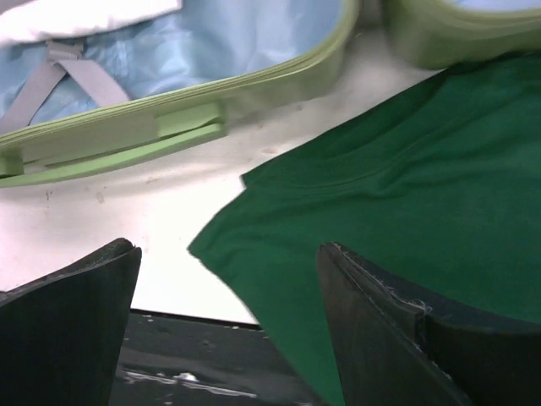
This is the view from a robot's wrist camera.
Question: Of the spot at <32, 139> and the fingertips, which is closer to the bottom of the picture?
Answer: The fingertips.

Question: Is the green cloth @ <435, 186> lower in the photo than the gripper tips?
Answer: No.

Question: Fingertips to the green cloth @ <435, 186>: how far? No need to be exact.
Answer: Approximately 8 in.

